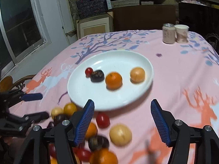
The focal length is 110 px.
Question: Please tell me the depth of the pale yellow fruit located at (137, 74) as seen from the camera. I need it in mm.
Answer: 287

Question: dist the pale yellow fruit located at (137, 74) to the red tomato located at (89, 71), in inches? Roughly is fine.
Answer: 6

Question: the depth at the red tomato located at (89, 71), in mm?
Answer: 340

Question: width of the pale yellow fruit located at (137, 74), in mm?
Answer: 42

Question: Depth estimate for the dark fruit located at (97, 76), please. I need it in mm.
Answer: 317

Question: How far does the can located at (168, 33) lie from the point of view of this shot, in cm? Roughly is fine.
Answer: 45

